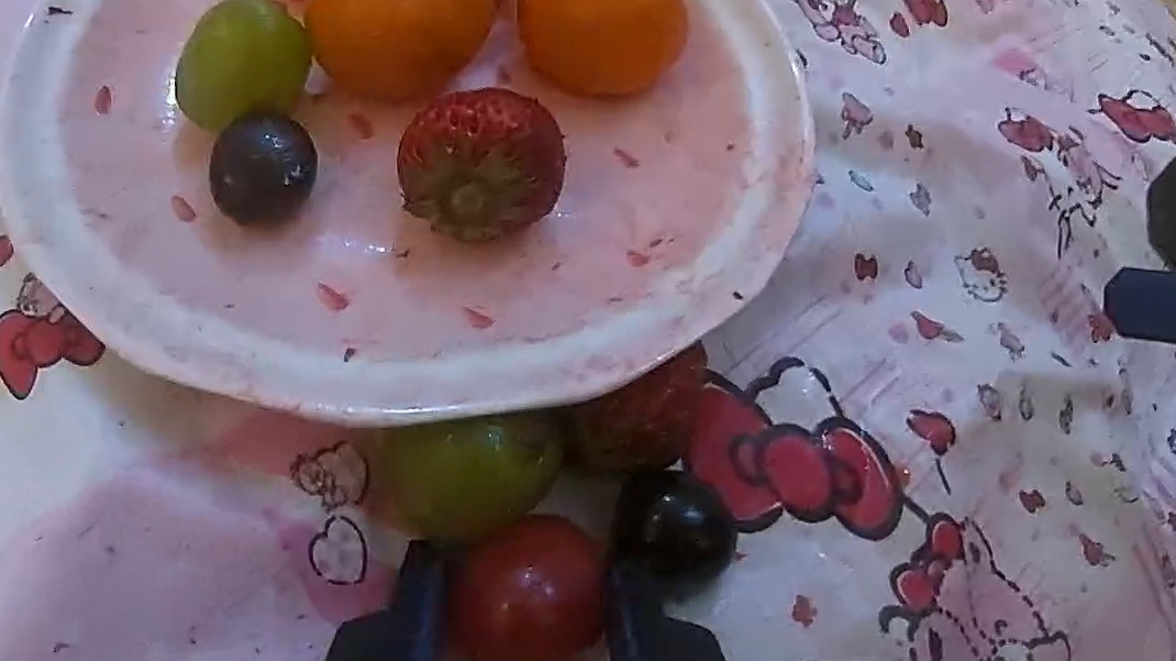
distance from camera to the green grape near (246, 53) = 0.13 m
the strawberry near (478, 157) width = 0.03 m
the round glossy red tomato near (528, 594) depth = 0.11 m
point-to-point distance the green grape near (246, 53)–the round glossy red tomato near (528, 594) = 0.12 m
